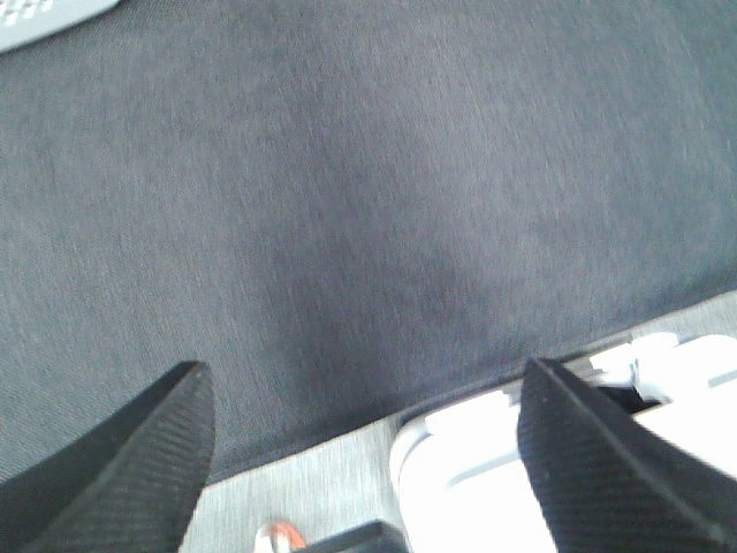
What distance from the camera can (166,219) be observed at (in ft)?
1.11

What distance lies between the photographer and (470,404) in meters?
0.34

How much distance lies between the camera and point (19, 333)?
32.9cm

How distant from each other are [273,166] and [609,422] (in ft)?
0.93

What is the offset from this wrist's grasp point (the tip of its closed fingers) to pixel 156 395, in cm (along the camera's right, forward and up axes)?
(-3.6, -2.2, 0.7)

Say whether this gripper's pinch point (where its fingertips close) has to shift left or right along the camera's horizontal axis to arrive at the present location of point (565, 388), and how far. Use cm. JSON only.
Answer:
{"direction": "right", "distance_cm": 3.6}

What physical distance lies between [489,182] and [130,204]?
21.8 centimetres

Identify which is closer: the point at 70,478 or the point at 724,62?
the point at 70,478

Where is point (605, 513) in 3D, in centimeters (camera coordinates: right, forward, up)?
(3.5, 8.5, -3.9)

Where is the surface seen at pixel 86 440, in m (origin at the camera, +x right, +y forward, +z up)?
(-0.041, 0.085, -0.028)

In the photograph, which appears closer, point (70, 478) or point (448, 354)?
point (70, 478)

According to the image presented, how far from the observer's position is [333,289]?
0.34 m

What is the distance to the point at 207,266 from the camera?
13.32 inches

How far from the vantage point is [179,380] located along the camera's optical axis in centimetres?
10.4

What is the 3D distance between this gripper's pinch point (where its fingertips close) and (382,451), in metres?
0.26

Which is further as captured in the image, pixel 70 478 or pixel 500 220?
pixel 500 220

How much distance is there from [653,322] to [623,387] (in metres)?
0.04

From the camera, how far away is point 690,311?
35.3 centimetres

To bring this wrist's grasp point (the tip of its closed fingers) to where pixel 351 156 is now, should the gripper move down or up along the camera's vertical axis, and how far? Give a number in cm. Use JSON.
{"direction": "up", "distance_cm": 9.0}

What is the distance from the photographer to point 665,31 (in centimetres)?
36.8

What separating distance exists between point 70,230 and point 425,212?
0.691 feet

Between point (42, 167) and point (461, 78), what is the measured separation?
0.850ft

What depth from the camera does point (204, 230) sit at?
1.117 ft

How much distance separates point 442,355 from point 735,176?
0.22 m

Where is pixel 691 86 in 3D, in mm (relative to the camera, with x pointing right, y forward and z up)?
(207, 366, 105)
